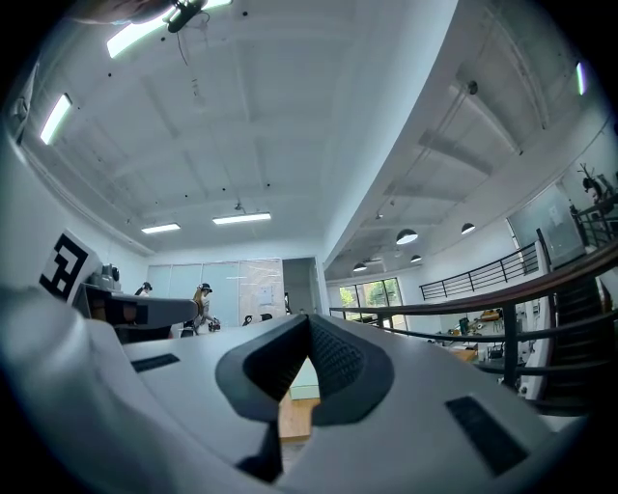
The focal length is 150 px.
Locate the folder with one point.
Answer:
(303, 380)

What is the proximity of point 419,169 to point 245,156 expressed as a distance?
3.948 meters

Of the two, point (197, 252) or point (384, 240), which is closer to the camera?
point (197, 252)

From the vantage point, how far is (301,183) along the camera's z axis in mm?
3253

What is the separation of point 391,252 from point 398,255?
0.336 m

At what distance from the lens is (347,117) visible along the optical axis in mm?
1604

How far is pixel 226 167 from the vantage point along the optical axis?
252.5 centimetres

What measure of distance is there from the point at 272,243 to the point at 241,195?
1.455 metres

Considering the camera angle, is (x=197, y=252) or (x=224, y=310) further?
(x=197, y=252)

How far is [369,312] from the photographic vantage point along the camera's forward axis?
1677 mm

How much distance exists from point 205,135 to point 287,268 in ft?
17.743

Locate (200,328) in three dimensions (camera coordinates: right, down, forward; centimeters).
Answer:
(-176.2, 138.5, 186.6)

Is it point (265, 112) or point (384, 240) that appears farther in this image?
point (384, 240)

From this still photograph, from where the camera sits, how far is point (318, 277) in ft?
11.832

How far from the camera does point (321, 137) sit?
226.2 centimetres

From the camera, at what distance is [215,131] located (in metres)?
1.833

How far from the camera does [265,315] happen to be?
2.932 meters

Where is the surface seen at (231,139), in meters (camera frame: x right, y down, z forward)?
(-1.331, -1.818, 2.033)
